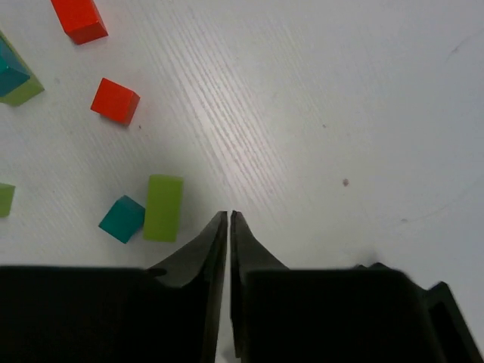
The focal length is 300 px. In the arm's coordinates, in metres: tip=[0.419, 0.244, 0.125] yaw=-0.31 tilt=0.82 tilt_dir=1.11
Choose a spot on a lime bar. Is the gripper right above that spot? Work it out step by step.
Lime bar: pixel (164, 208)
Where the gripper would land: (215, 194)
Gap right in the picture ≈ -0.041 m
Gap up in the picture ≈ -0.008 m
Picture right, in the arm's axes = (cos(yaw), sin(yaw)) = (cos(-0.31), sin(-0.31)) = (0.952, -0.305)
Picture up, in the arm's axes = (-sin(yaw), cos(yaw)) = (0.305, 0.952)
Move = gap right · picture right + gap up · picture up = -0.041 · (0.952, -0.305) + (-0.008) · (0.305, 0.952) = (-0.041, 0.005) m
Goal = tip + move = (0.419, 0.244) + (-0.041, 0.005) = (0.378, 0.249) m
Length of the move = √((-0.041)² + 0.005²) = 0.041 m
Lined up (within 0.02 m)? 0.041 ≥ 0.02, so no
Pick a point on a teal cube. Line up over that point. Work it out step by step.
Teal cube: pixel (122, 218)
Where the gripper would land: (215, 194)
Gap right in the picture ≈ -0.072 m
Gap up in the picture ≈ -0.015 m
Picture right, in the arm's axes = (cos(yaw), sin(yaw)) = (cos(-0.31), sin(-0.31)) = (0.952, -0.305)
Picture up, in the arm's axes = (-sin(yaw), cos(yaw)) = (0.305, 0.952)
Move = gap right · picture right + gap up · picture up = -0.072 · (0.952, -0.305) + (-0.015) · (0.305, 0.952) = (-0.073, 0.008) m
Goal = tip + move = (0.419, 0.244) + (-0.073, 0.008) = (0.346, 0.252) m
Length of the move = √((-0.073)² + 0.008²) = 0.073 m
Lined up before moving (within 0.02 m)? 0.073 ≥ 0.02, so no
